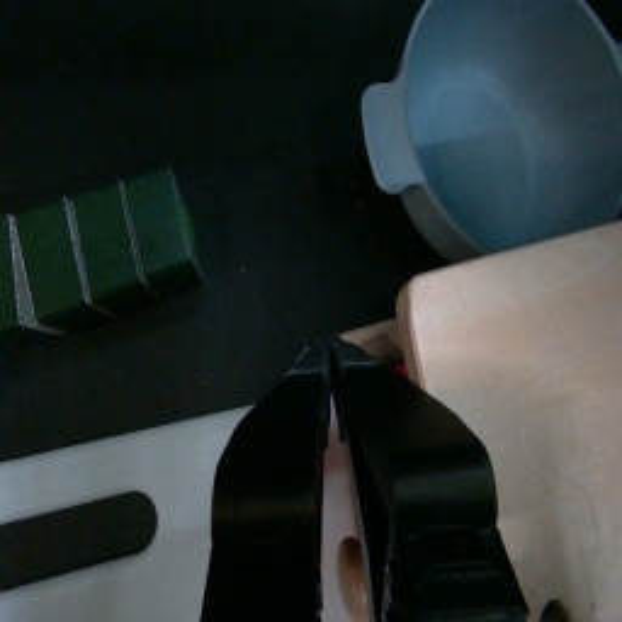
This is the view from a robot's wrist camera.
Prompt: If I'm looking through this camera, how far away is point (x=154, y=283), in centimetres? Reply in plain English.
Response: From where the picture was taken, point (x=154, y=283) is about 17.2 cm away.

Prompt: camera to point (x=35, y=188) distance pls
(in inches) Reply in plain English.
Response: Measured from the camera, point (x=35, y=188) is 7.7 in away.

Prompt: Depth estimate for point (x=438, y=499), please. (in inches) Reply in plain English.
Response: Measured from the camera, point (x=438, y=499) is 2.8 in away.

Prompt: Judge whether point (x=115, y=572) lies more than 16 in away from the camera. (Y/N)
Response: N

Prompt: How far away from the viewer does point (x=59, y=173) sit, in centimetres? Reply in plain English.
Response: Seen from the camera, point (x=59, y=173) lies at a depth of 19.9 cm.

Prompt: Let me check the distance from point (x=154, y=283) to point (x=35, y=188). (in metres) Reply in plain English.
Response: The vector from point (x=154, y=283) to point (x=35, y=188) has a length of 0.086 m.

